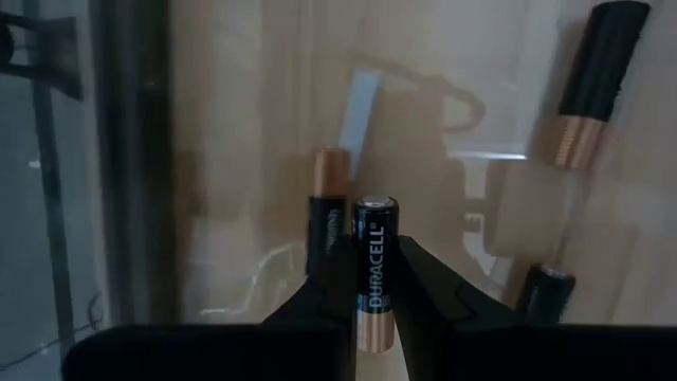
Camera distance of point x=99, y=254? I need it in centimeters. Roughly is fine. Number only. 14
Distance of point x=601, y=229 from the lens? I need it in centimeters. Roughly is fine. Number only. 12
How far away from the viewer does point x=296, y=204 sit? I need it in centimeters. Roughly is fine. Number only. 14
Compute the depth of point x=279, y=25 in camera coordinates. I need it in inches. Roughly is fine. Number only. 5
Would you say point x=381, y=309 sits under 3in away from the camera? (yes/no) no
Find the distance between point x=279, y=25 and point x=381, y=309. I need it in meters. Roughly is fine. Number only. 0.10
